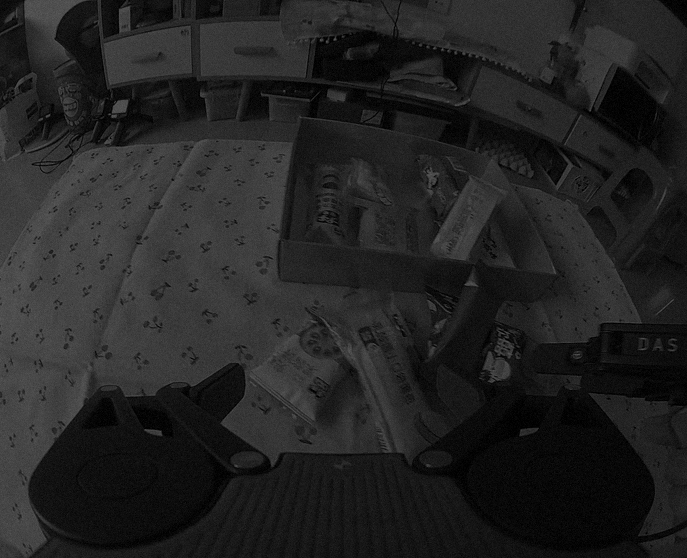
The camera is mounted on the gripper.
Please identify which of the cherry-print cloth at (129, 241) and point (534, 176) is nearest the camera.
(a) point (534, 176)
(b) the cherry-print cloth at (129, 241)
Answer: (b)
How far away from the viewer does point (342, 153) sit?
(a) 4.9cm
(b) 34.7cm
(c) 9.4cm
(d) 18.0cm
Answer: (b)
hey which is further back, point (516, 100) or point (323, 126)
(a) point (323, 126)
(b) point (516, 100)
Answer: (b)
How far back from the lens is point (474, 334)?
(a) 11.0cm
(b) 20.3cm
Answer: (b)
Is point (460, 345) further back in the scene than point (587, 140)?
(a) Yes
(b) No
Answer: (b)
